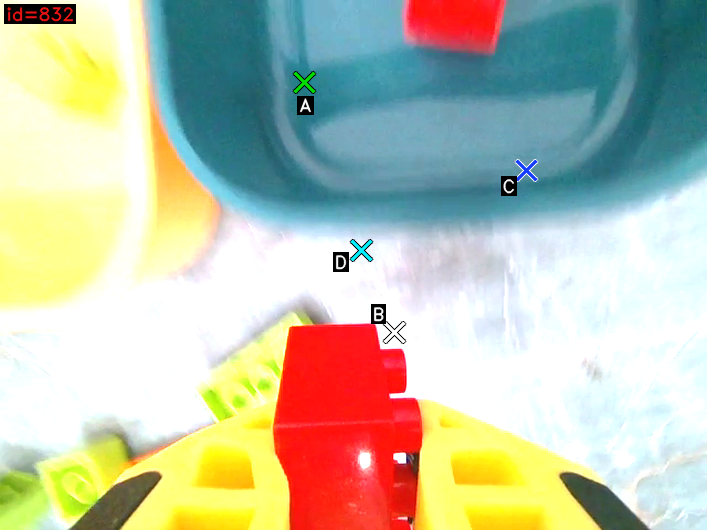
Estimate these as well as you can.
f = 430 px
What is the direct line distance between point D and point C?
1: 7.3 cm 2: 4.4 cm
1
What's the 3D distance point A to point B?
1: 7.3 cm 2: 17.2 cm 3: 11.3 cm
3
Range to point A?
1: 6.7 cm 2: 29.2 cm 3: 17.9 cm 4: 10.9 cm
3
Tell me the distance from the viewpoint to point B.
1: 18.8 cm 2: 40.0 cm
1
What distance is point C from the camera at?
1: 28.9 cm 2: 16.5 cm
2
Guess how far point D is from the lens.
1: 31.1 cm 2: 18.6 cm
2
